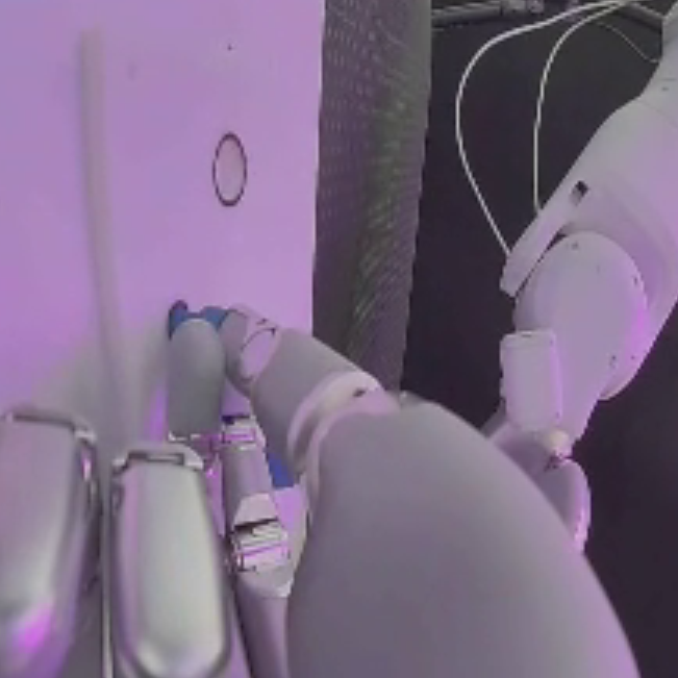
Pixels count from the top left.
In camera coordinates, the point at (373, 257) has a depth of 39.2 cm.
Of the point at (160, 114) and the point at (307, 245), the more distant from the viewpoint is the point at (307, 245).
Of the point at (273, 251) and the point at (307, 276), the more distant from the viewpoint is the point at (307, 276).
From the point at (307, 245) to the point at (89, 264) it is 15.0 cm.
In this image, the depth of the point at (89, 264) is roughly 9.9 cm.
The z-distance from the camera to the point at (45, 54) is 8.0 cm.
